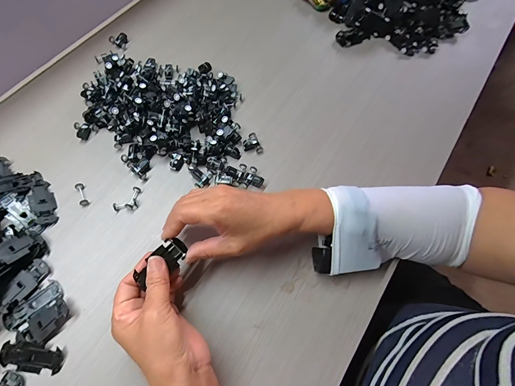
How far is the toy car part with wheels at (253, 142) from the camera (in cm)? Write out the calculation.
Opposite edges: (251, 132), (260, 154)
Physical size: about 3.4 cm
Size in the image = sqrt((260 - 251)^2 + (154 - 132)^2) = 24 px
Focal length: about 290 px
Depth = focal length * physical size / size in the image = 290 * 3.4 / 24 = 41.1 cm
